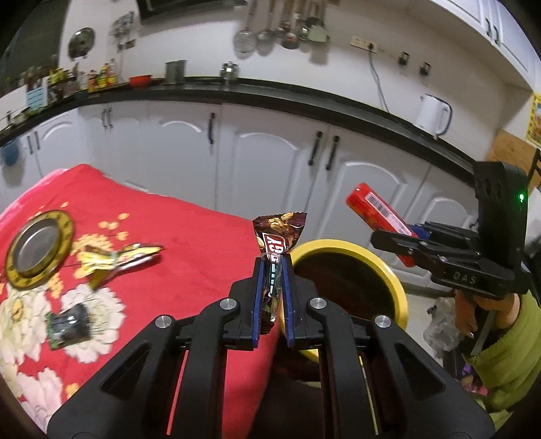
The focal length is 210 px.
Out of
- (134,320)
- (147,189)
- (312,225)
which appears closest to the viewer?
(134,320)

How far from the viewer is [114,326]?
0.541 ft

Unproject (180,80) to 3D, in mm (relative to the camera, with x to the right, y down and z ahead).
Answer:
(-530, -795, 957)

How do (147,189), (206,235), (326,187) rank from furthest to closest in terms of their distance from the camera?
(147,189) > (326,187) > (206,235)

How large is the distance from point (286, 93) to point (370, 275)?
0.774 metres

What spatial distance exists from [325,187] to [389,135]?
30.1 cm

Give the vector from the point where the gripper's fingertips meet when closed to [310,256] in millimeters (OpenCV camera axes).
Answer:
(83, 52, 288)

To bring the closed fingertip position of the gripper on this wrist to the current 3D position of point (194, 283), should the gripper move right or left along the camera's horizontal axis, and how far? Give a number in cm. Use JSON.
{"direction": "left", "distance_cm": 9.7}

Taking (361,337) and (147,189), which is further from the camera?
(147,189)

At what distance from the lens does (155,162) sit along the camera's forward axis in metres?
0.904

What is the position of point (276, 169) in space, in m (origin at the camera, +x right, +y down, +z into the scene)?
(0.021, -0.168, 0.757)

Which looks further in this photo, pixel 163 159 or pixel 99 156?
pixel 99 156

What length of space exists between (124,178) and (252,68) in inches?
40.93

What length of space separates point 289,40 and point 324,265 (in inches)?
46.37

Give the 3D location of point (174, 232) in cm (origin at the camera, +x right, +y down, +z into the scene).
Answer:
(-15.1, 2.7, 30.5)

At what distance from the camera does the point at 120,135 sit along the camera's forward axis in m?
0.872

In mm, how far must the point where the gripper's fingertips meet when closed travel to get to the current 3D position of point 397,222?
123

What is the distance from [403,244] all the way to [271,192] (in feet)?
2.267

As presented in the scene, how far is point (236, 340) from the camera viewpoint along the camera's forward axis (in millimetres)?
66

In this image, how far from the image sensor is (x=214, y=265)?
0.274 meters

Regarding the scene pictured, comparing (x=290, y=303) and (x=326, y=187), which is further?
(x=326, y=187)

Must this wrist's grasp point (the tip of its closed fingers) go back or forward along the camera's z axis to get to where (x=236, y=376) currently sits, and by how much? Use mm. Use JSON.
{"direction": "forward", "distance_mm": 34}

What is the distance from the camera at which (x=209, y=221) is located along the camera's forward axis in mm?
340

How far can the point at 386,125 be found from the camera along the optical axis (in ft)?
1.992

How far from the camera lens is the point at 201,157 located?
81.8cm

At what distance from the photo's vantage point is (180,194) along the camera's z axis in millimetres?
976

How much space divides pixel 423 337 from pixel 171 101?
5.307ft
